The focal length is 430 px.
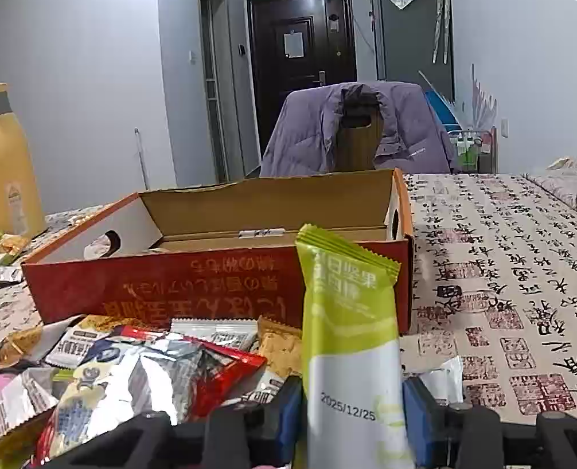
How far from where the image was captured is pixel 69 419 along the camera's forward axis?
162 millimetres

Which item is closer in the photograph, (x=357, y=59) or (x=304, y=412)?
(x=304, y=412)

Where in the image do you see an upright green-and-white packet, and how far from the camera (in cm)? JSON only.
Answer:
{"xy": [350, 325], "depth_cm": 14.5}

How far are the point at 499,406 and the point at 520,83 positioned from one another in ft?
5.619

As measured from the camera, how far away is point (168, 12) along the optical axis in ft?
8.980

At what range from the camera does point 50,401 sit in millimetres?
186

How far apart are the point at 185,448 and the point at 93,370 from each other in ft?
0.404

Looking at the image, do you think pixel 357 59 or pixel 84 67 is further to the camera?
pixel 357 59

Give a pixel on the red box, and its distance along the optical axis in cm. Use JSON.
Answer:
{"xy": [215, 282], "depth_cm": 28.8}

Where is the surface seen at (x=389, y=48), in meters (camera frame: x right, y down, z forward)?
(0.689, -1.383, 2.865)

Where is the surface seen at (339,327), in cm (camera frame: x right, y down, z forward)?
(1.7, 3.2, 14.3)

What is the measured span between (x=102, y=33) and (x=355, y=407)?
10.675 feet

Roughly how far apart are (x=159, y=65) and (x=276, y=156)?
1853 millimetres

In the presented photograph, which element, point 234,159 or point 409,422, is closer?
point 409,422

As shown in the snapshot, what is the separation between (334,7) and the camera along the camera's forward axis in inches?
170.24

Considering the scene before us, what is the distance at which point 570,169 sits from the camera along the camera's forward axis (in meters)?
0.674

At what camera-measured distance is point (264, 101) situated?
4.782 m

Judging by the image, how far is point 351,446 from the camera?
0.339 ft

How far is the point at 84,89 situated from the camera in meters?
2.780
